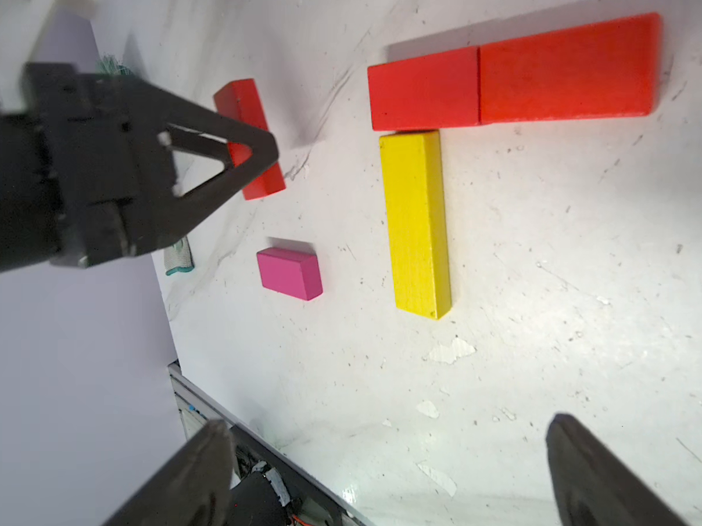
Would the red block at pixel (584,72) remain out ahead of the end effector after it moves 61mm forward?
Yes

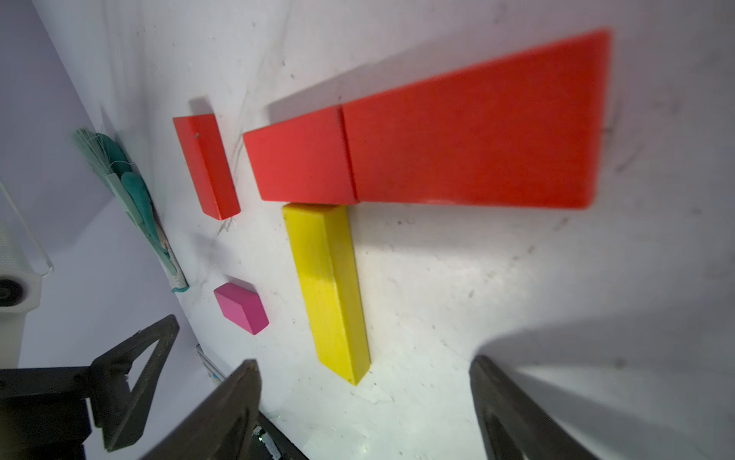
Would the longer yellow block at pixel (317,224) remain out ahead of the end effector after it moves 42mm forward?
No

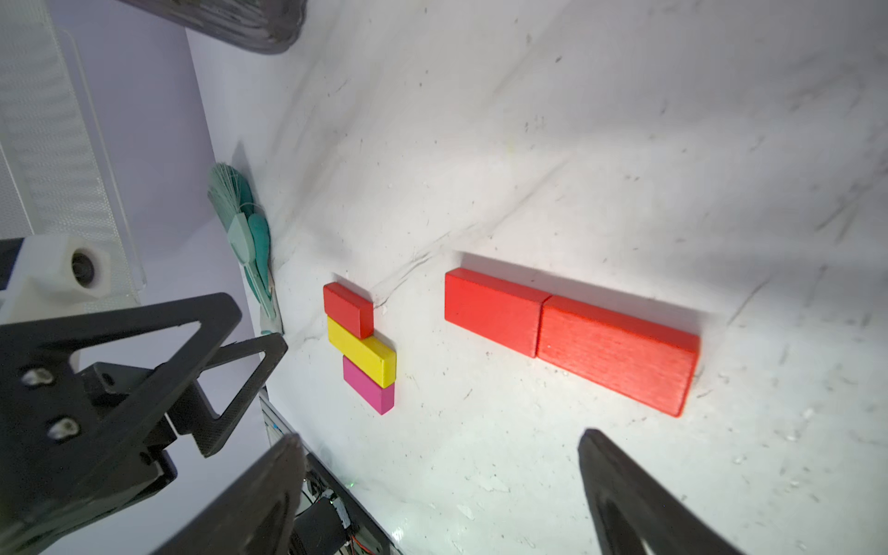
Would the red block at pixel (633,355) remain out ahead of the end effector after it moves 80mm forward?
No

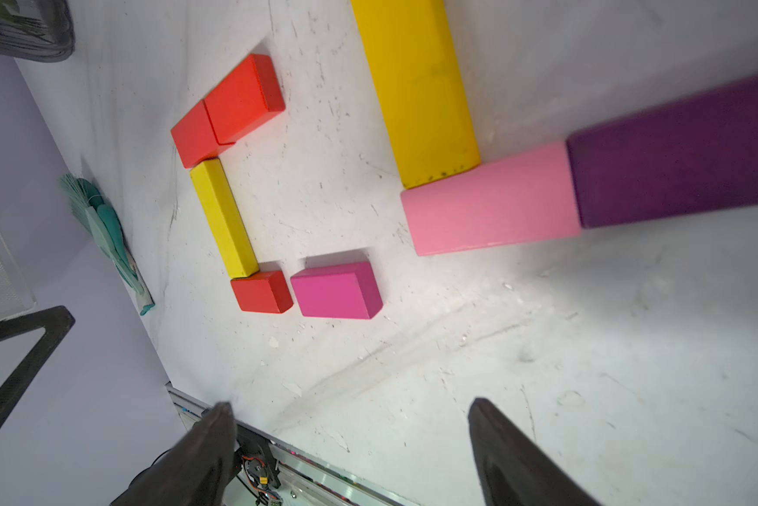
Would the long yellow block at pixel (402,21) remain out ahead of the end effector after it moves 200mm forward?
No

